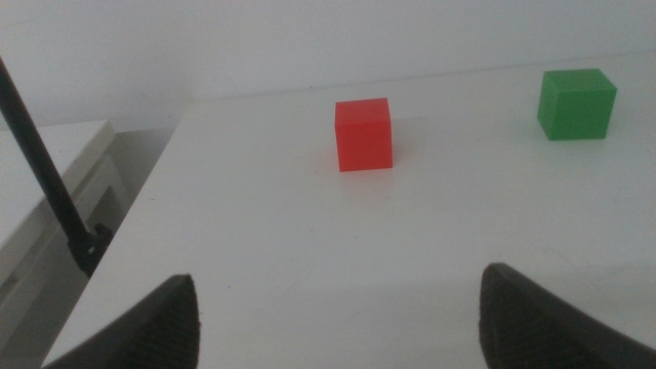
From the fingertips, the distance to the dark rod comes to 40.3cm.
Relative to the fingertips, the closer of the red cube at x=365, y=133 and the green cube at x=577, y=105 is the red cube.
